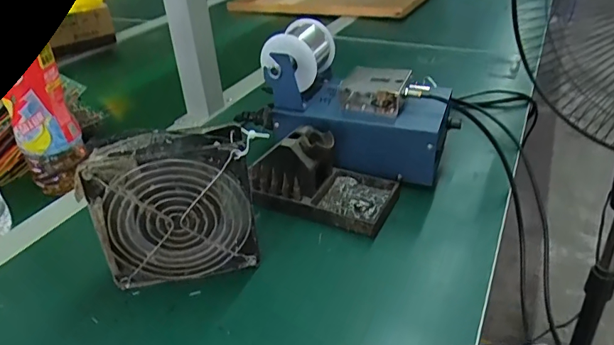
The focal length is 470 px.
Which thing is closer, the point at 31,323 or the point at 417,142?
the point at 31,323

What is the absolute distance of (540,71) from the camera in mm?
583

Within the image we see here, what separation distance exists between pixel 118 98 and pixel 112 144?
759 mm

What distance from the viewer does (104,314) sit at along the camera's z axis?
0.370 meters

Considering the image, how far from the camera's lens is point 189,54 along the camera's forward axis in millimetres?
627

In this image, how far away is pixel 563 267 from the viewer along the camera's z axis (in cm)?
144.5

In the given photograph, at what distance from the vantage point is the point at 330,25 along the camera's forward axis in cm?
110.2

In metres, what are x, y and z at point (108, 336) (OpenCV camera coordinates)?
(-0.147, 0.122, 0.349)

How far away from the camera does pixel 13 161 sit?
0.554m

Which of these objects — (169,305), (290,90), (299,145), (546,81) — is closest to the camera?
(169,305)

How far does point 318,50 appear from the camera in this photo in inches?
22.45

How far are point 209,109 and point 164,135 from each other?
308 mm

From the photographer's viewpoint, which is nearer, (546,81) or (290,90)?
(290,90)

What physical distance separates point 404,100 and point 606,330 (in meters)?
1.053

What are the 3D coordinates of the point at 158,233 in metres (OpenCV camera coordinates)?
(-0.116, 0.048, 0.369)

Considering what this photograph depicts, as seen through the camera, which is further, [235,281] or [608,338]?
[608,338]

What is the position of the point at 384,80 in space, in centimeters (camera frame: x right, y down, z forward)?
(8.3, -9.8, 50.1)

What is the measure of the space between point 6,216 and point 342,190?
0.344 m

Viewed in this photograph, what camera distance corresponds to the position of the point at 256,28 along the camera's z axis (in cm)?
115.0

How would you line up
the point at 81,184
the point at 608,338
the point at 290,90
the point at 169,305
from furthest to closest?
the point at 608,338
the point at 290,90
the point at 169,305
the point at 81,184

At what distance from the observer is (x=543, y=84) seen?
1.989 feet

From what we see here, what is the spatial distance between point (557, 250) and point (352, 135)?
1268 mm

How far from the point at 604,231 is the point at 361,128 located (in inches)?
23.17
